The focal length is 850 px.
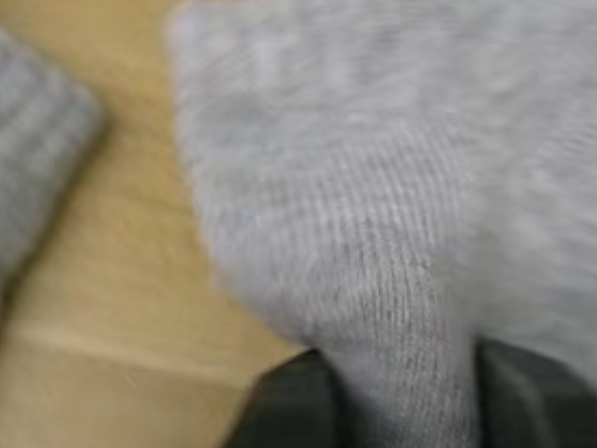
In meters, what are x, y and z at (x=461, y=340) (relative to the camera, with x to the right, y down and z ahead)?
(0.017, 0.012, 0.087)

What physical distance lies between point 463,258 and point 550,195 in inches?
0.59

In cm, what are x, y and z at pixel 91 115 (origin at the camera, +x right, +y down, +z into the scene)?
(-2.9, -1.5, 12.0)

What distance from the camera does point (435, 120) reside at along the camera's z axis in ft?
0.348

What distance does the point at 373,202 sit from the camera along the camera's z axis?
9.2 cm

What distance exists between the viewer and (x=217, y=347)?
11.7cm

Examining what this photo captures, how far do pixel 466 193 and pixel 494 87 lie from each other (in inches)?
0.63

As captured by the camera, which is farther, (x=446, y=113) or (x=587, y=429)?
(x=446, y=113)

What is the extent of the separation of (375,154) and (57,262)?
0.048 metres

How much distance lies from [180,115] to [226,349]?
0.110 ft

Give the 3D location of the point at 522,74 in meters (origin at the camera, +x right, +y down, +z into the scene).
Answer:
(0.029, -0.019, 0.109)

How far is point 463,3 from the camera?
0.112 metres

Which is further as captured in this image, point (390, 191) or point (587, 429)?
point (390, 191)

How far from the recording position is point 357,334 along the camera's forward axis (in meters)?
0.085

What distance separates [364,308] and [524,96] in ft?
0.132

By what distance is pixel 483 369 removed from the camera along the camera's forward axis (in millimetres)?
85

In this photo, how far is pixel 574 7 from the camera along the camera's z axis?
113 millimetres

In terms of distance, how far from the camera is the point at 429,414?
84 millimetres

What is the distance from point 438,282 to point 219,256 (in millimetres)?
24

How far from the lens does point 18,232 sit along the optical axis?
10.9 centimetres

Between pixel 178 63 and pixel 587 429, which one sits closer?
pixel 587 429
